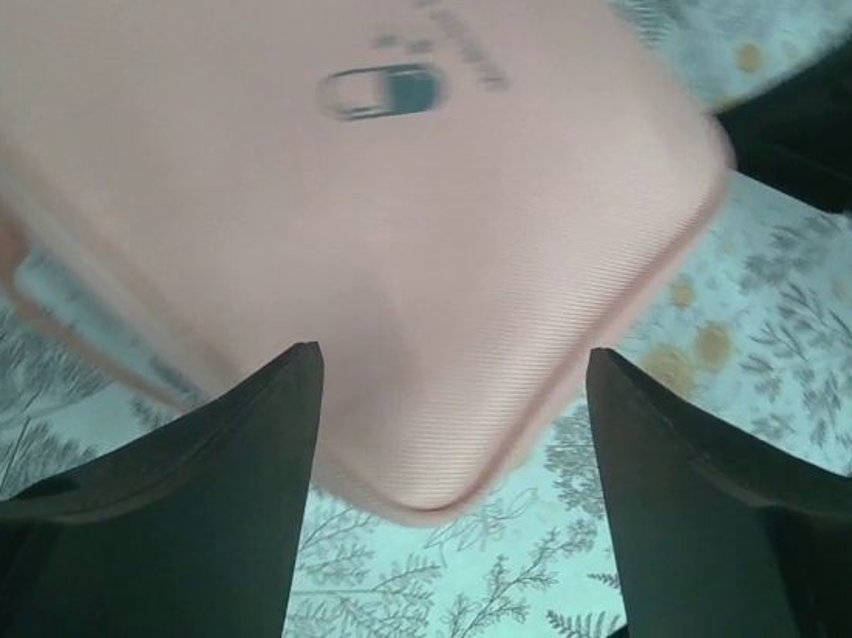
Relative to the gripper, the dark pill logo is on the left.
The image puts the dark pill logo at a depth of 0.22 m.
